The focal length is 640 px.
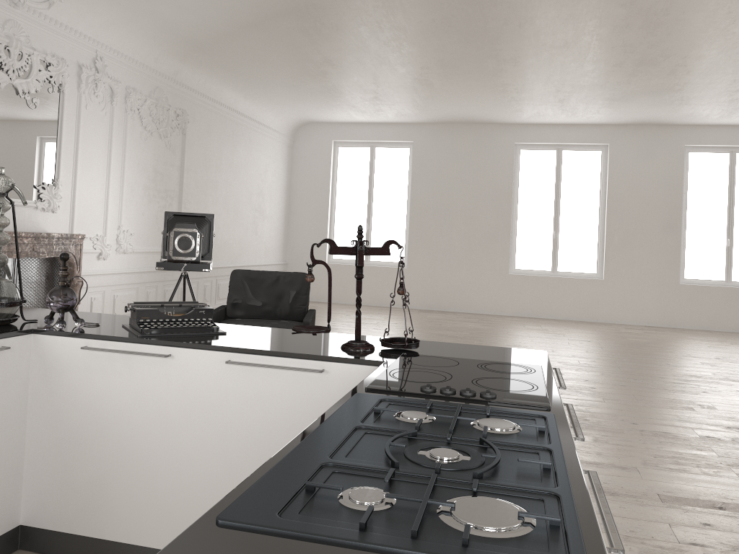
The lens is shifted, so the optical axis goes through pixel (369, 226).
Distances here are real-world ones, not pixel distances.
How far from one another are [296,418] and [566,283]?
10913 millimetres

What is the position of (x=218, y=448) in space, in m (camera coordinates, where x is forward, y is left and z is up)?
(2.38, 0.56, -0.83)

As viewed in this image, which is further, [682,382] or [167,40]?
[167,40]

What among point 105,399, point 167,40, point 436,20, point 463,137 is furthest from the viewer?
point 463,137

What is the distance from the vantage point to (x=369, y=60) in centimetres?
883

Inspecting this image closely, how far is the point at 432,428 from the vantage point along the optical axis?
145 cm

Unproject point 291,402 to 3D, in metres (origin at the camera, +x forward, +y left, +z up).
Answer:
(2.32, 0.28, -0.64)

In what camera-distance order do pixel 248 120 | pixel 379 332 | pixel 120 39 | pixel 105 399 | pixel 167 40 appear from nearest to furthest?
pixel 105 399, pixel 120 39, pixel 167 40, pixel 379 332, pixel 248 120

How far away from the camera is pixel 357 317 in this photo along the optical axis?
2.49 m

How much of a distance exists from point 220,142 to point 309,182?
3.42 m

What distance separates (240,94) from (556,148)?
20.4 feet

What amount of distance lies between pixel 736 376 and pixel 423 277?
663 centimetres

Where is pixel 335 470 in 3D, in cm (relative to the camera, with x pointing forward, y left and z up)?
(115, 6, -44)

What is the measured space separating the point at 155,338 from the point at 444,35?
239 inches

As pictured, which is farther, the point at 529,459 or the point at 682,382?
the point at 682,382

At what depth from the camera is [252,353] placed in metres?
2.38

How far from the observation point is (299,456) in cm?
120

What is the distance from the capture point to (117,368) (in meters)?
2.48

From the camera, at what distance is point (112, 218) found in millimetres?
7799

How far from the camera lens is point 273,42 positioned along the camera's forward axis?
8202mm

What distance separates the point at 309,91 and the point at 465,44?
3.66 metres

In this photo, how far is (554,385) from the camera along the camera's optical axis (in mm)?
1986

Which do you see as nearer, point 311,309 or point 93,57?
point 311,309
